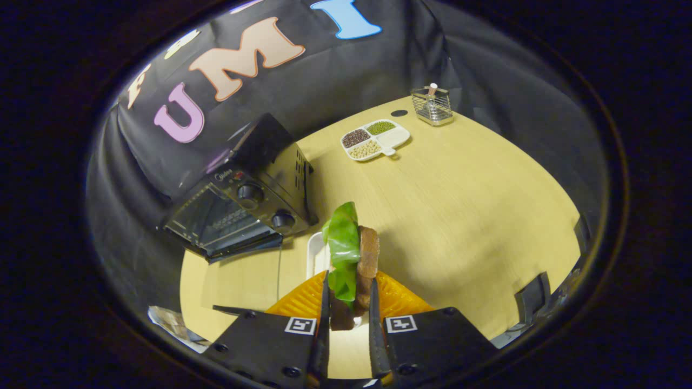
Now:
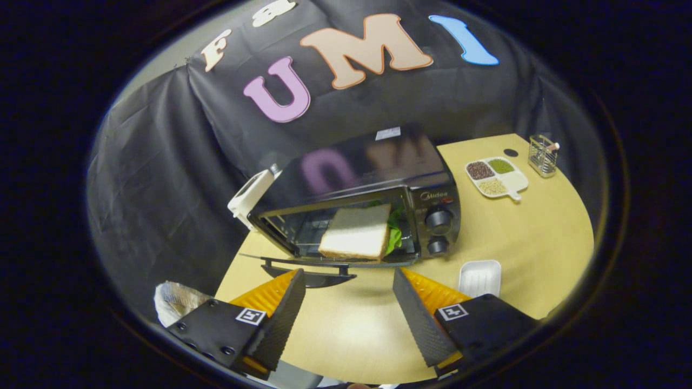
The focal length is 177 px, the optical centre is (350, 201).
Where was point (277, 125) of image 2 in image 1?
[185, 146]
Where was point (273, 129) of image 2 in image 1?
[184, 150]
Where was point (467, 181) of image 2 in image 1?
[340, 151]
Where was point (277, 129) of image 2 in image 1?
[186, 149]
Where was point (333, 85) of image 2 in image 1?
[216, 98]
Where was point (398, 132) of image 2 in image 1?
[244, 127]
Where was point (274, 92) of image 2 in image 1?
[176, 116]
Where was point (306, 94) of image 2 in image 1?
[199, 112]
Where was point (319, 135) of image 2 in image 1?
[218, 145]
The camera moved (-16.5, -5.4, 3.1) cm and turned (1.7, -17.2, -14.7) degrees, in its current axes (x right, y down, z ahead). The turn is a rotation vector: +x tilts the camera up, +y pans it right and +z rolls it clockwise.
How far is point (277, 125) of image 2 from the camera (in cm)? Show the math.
Match in image 1: (185, 146)
Lens distortion: too large to triangulate
Depth ≈ 67.3 cm
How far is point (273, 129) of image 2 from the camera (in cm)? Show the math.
Match in image 1: (184, 150)
Lens distortion: too large to triangulate
Depth ≈ 69.2 cm
